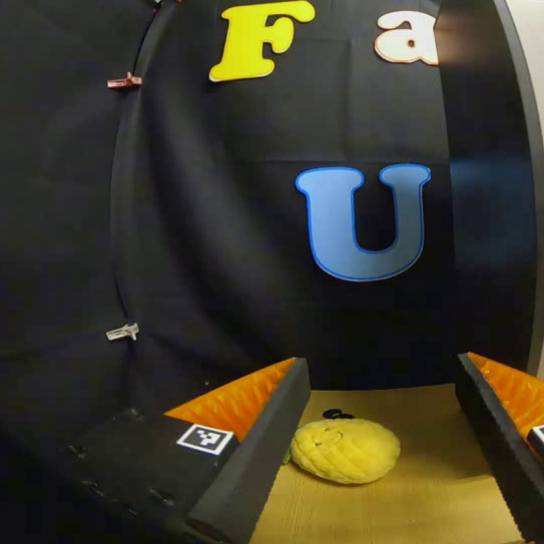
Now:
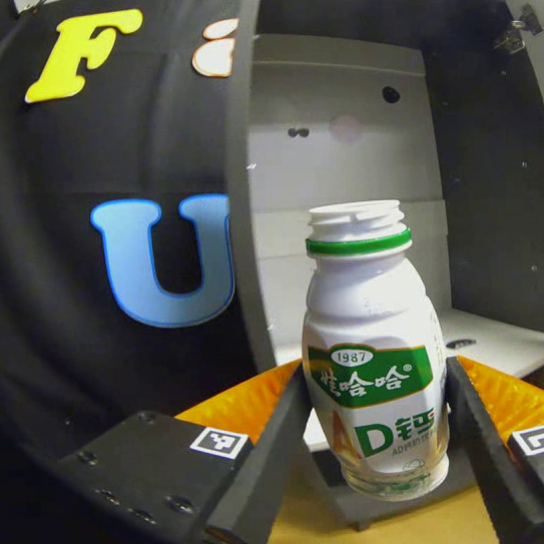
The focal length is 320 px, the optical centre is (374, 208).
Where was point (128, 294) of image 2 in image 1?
[326, 251]
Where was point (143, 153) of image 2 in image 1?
[344, 127]
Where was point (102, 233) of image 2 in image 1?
[307, 197]
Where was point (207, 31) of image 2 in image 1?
[380, 21]
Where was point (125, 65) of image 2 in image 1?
[310, 50]
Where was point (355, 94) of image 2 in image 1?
hidden
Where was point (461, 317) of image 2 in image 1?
out of view
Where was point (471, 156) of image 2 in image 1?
out of view
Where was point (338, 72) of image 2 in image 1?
hidden
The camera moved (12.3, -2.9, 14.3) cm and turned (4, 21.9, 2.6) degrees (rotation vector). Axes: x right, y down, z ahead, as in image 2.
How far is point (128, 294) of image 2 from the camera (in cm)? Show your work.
Match in image 1: (326, 251)
Lens distortion: too large to triangulate
Depth by eye ≈ 47.7 cm
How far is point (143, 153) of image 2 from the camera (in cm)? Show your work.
Match in image 1: (344, 127)
Lens distortion: too large to triangulate
Depth by eye ≈ 53.2 cm
